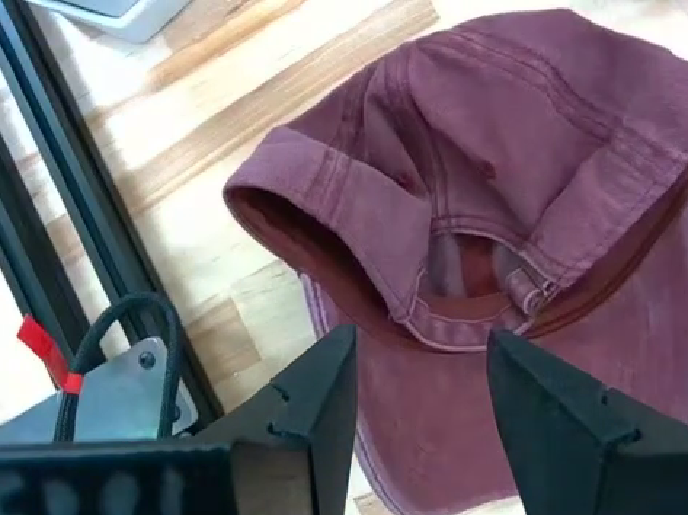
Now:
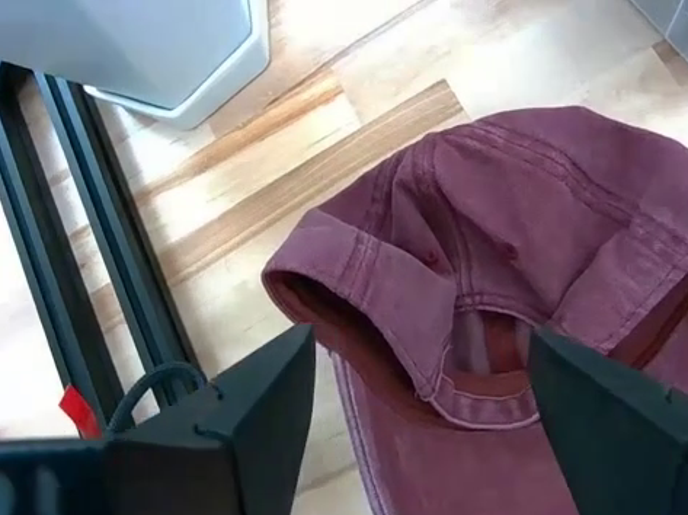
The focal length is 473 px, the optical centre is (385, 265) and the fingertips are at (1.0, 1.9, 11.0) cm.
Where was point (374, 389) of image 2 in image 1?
[346, 310]
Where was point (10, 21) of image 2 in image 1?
out of view
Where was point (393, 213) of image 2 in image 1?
[365, 130]
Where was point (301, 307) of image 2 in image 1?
[267, 226]
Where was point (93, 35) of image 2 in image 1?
out of view
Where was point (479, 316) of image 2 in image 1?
[455, 239]
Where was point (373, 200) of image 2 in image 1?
[344, 116]
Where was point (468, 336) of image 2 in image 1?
[443, 259]
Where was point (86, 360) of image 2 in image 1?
[47, 293]
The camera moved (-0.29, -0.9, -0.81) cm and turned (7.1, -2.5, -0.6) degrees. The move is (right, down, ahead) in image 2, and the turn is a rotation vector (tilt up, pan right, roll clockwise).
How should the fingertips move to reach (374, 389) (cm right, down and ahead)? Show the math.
Same point in image 1: (346, 310)
Lens distortion: small
Without the rotation = (346, 310) rotated by (-7.1, 2.5, 0.6) degrees = (365, 370)
Shift in y = 370 - 389 = -19 px
Pixels from centre = 370 - 265 = 105 px
Depth = (focal length * move down - pixels from centre * move ahead) / shift = (473 * (-0.9) - 105 * (-0.81)) / (-19) = (-425.7 - (-85.05)) / (-19) = -340.65 / (-19) = 17.9 cm
Right of the camera = (x - centre x) * depth / focal length = (374 - 385) * 17.9 / 473 = -0.4 cm
Down from the camera = (y - centre y) * depth / focal length = (389 - 265) * 17.9 / 473 = 4.7 cm
Offset = (right, down, depth) - fingertips = (-0.4, 4.7, 17.9) - (1.0, 1.9, 11.0) = (-1.4, 2.8, 6.9) cm
Between the fingers? no
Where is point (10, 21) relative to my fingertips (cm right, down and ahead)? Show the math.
Same point in image 1: out of view, so can't triangulate
Depth: about 18.3 cm
Right of the camera: about -14.7 cm
Down from the camera: about -9.6 cm
Offset = (right, down, depth) - fingertips = (-14.7, -9.6, 18.3) - (1.0, 1.9, 11.0) = (-15.7, -11.5, 7.3) cm
Between the fingers? no
